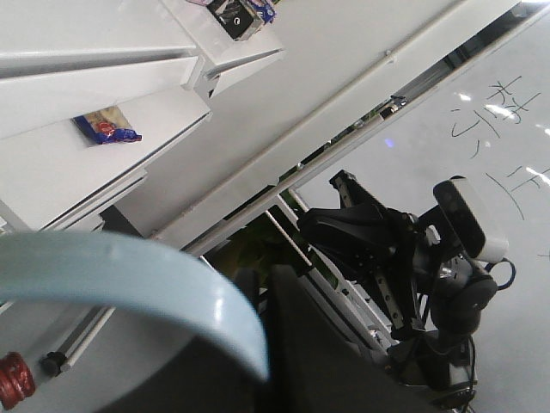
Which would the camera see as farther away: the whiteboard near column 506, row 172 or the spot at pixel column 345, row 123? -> the spot at pixel column 345, row 123
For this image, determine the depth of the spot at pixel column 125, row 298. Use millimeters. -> 66 mm
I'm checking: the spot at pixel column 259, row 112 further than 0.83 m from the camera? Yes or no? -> yes
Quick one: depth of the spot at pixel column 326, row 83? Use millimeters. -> 1331 mm
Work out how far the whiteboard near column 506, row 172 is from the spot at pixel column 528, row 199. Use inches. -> 4 in
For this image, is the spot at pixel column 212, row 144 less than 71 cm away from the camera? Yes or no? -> no
